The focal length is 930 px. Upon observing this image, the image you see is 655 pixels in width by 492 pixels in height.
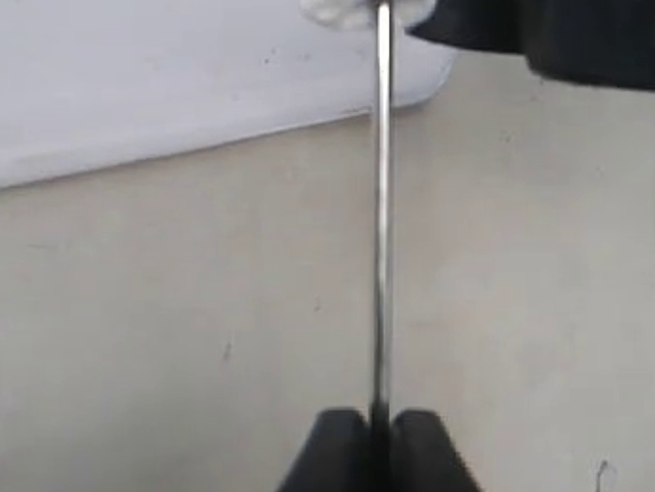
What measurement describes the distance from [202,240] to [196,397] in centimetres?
4.2

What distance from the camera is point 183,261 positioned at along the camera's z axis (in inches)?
9.70

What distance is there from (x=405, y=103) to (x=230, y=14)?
81 mm

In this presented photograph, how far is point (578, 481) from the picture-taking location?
0.42 m

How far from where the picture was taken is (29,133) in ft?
0.69

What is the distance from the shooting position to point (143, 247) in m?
0.24

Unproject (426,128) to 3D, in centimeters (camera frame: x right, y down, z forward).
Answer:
(3.6, -4.3, 33.8)

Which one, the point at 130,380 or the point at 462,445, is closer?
the point at 130,380

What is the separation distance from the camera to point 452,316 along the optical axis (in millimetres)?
347

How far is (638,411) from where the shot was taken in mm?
483

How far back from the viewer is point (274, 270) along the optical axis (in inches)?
10.74

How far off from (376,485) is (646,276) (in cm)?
43.3

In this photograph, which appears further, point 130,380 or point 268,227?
point 268,227

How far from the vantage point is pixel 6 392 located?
0.680 ft

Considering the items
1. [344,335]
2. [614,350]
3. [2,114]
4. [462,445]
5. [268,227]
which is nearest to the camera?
[2,114]

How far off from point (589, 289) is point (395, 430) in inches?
13.97

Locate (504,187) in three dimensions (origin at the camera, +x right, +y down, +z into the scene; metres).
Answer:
(0.073, -0.024, 0.381)

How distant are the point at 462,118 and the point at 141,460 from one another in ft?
0.62

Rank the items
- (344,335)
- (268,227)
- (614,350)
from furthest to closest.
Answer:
1. (614,350)
2. (344,335)
3. (268,227)

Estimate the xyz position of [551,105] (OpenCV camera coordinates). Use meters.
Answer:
(0.101, -0.064, 0.418)

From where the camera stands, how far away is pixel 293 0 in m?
0.28

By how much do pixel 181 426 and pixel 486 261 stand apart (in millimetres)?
165

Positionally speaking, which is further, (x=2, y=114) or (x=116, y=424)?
(x=116, y=424)
